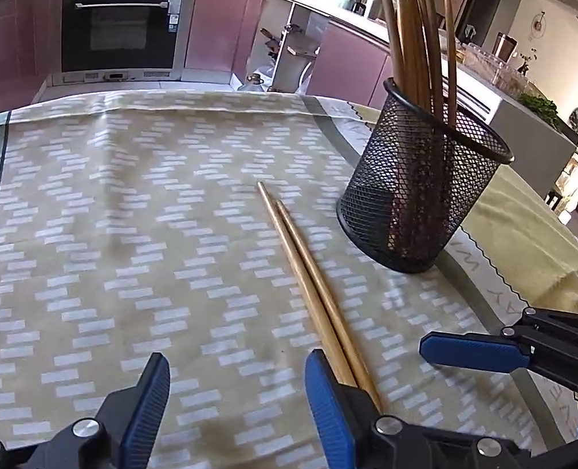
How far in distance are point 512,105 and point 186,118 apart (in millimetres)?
745

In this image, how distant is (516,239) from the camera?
317 mm

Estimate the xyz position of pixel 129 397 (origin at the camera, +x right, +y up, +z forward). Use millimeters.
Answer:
(-41, -43, 79)

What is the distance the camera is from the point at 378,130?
0.652 feet

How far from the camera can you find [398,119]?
17.8cm

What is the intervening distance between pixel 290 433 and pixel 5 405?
4.50 inches

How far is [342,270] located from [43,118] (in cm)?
23.6

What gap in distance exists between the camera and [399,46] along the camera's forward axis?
18.9cm

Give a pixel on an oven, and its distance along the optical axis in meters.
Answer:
(120,23), 1.713 meters

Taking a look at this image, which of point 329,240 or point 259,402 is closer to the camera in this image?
point 259,402

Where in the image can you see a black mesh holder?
[421, 190]

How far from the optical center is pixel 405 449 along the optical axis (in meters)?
0.065

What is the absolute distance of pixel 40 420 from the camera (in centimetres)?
9.2

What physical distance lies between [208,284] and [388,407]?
10.4 centimetres

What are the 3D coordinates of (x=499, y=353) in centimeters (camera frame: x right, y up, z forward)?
(10.8, -5.5, 14.7)

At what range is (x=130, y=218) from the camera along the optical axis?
179 millimetres

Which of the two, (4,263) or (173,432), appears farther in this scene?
(4,263)

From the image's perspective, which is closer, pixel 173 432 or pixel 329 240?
pixel 173 432

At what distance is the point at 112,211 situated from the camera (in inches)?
6.94

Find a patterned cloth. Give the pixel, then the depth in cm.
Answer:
(120, 219), 17.6 cm
